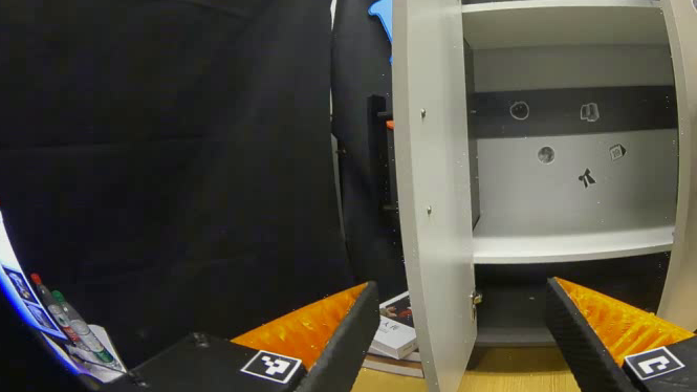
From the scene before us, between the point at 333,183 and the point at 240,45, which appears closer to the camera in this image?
the point at 240,45

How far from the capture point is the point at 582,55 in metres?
0.516

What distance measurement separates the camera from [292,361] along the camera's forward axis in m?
0.090

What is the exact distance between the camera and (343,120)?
112.9 centimetres

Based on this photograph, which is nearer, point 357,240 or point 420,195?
point 420,195

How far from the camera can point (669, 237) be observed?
355mm

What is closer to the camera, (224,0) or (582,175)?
(582,175)

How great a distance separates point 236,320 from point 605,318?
3.363 ft

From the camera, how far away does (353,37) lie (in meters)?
1.046

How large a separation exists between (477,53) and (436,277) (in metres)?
0.584

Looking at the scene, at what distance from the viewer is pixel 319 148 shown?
1.113m

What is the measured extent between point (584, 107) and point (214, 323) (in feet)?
3.781

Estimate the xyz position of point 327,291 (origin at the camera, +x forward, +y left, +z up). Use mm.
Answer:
(1225, 99, -407)

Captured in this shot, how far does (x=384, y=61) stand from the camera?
1042mm

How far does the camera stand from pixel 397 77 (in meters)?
0.239

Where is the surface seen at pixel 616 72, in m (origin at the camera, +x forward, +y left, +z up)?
(0.488, -0.553, 0.284)

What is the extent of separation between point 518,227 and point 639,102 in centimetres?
41.8

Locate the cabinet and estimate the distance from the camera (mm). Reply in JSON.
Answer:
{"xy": [572, 103], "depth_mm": 557}
